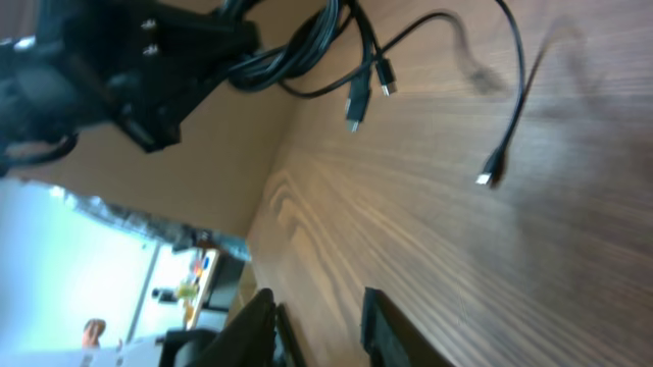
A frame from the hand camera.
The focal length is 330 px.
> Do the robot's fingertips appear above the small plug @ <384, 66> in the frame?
No.
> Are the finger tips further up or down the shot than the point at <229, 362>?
Up.
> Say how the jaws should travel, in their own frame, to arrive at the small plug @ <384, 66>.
Right: 3.7 cm, then up: 5.2 cm, then forward: 14.3 cm.
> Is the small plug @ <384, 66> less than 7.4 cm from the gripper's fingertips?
No.
